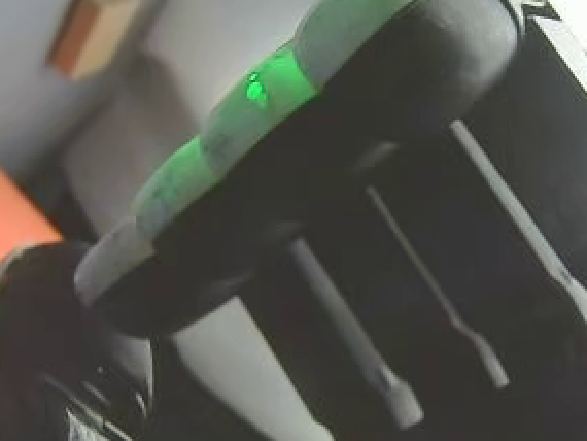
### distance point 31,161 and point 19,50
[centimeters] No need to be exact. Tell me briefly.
Measured point to point, point 31,161 and point 19,50 are 13 cm apart.

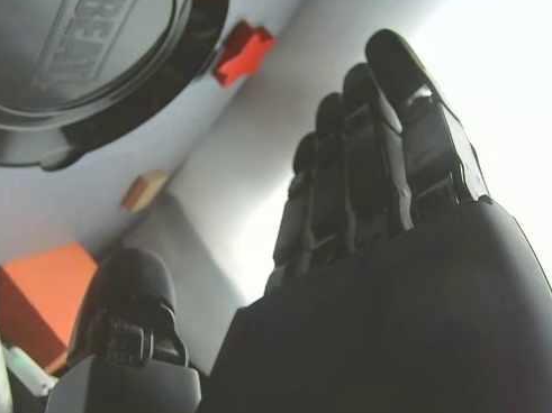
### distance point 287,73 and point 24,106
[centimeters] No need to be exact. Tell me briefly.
Measured point to point, point 287,73 and point 24,106 are 23 cm apart.

